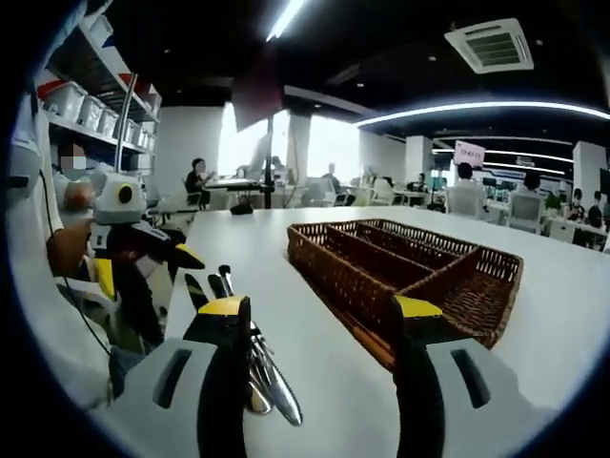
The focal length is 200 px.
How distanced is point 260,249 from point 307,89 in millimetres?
3947

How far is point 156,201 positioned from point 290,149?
119.30 inches

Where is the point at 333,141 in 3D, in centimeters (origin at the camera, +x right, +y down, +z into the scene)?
(42.0, -174.0, 484.0)

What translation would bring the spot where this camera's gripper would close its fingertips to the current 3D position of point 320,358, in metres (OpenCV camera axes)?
(-0.008, 0.063, 0.003)

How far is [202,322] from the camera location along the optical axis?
0.073 metres

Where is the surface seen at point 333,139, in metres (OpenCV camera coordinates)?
(0.420, -1.791, 4.837)

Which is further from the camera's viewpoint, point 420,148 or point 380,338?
point 420,148

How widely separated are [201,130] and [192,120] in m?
0.350

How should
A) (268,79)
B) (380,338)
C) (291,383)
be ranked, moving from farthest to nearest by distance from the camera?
(268,79) → (380,338) → (291,383)

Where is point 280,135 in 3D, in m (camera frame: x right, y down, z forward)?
(-0.809, -1.735, 4.325)

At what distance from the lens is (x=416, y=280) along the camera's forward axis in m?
0.212

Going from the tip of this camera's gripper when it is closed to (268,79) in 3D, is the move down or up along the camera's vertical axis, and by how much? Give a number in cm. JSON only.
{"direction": "up", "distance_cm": 63.8}

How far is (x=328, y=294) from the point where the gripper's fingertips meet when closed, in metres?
0.107

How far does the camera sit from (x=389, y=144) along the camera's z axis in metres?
5.443

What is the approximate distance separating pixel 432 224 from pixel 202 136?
14.736ft

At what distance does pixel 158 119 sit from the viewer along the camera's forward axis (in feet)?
8.315

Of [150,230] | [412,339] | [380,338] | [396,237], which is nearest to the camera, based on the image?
[412,339]

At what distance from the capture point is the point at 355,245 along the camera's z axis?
316 millimetres

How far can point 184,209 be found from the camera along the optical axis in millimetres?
3042

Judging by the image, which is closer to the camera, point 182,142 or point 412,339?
point 412,339

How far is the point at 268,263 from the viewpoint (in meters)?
0.312

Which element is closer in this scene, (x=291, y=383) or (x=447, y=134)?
(x=291, y=383)

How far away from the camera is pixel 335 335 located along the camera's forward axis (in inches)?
6.30

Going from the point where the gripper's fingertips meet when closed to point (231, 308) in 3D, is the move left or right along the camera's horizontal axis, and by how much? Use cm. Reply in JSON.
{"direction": "left", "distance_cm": 5.5}

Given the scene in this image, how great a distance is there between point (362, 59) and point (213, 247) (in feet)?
10.570

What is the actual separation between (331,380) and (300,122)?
4.921m

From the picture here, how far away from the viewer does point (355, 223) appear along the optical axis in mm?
436
